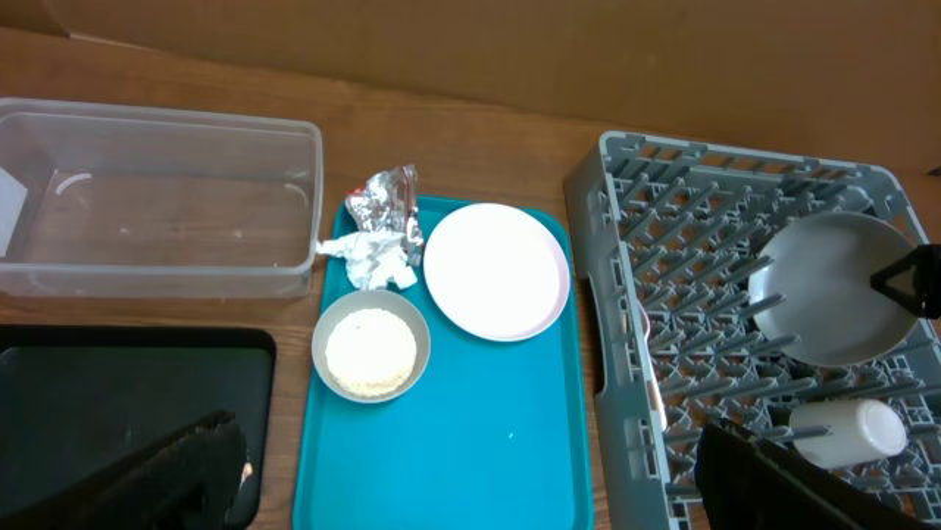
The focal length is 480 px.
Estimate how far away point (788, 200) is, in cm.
75.4
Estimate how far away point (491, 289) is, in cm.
59.4
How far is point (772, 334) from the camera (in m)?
0.621
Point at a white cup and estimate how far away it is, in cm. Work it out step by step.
Position in the image: (868, 436)
Edge pixels: (843, 400), (854, 464)
Size in the image = sqrt((854 - 843)^2 + (464 - 400)^2) = 65 px
True size: about 6.9 cm
Distance from the camera = focal length * true size / size in the image = 480 * 6.9 / 65 = 51.0 cm
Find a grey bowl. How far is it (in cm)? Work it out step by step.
Position in the image: (358, 301)
Edge pixels: (312, 346), (430, 346)
Size in the image = 430 - 312 = 118 px
True size: about 12.2 cm
Distance from the camera = focal length * true size / size in the image = 480 * 12.2 / 118 = 49.6 cm
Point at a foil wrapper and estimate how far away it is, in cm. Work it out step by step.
Position in the image: (384, 200)
Edge pixels: (357, 221), (417, 215)
Size in the image = sqrt((417 - 357)^2 + (221 - 215)^2) = 60 px
True size: about 7.1 cm
Distance from the camera = focal length * true size / size in the image = 480 * 7.1 / 60 = 56.8 cm
